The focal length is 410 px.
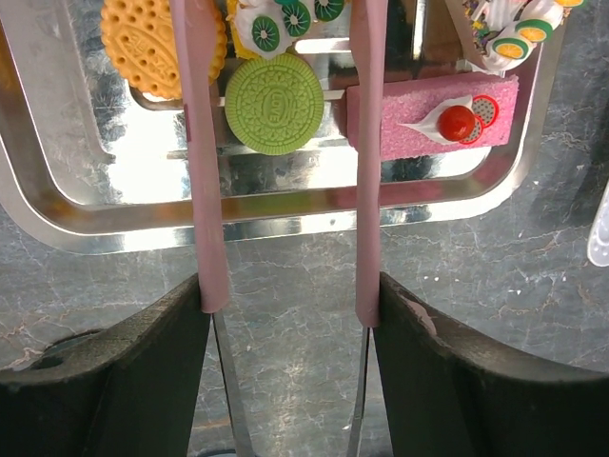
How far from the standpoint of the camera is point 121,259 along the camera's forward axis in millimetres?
212

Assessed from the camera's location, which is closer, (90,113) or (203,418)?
(90,113)

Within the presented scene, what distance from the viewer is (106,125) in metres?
0.182

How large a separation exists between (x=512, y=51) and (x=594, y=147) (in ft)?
0.361

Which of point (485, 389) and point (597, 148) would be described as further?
point (597, 148)

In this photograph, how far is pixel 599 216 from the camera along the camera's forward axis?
220 millimetres

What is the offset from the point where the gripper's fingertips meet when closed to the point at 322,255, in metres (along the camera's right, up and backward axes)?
(0.015, 0.004, -0.082)

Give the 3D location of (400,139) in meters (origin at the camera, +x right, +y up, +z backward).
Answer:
(0.039, 0.037, -0.171)

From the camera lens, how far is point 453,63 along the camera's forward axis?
0.643 feet

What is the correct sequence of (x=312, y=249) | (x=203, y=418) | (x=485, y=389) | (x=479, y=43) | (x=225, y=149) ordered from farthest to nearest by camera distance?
(x=203, y=418), (x=312, y=249), (x=225, y=149), (x=479, y=43), (x=485, y=389)

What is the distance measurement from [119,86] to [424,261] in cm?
18.5

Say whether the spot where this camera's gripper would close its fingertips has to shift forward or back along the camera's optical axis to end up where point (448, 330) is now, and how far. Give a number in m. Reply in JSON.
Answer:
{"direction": "back", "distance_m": 0.056}

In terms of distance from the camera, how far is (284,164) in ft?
0.668

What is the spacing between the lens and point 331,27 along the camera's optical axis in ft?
0.589

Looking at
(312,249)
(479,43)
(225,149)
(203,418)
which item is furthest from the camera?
(203,418)

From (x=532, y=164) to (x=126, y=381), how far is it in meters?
0.216

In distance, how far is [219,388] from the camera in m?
0.261

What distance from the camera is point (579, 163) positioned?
0.232 m

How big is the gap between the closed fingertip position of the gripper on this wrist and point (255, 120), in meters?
0.077

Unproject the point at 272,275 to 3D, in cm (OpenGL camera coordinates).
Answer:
(-1.8, -2.6, -23.1)

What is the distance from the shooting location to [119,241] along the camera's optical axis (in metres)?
0.196

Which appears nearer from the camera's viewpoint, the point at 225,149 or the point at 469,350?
the point at 469,350

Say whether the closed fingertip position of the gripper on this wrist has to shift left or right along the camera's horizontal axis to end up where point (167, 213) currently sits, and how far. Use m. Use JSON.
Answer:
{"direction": "left", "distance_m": 0.062}

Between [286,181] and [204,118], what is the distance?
0.285 feet

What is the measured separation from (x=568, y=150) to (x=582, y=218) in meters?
0.048

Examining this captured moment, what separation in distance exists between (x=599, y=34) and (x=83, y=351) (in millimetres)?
253

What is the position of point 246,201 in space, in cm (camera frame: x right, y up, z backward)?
(-2.9, 1.4, -20.6)
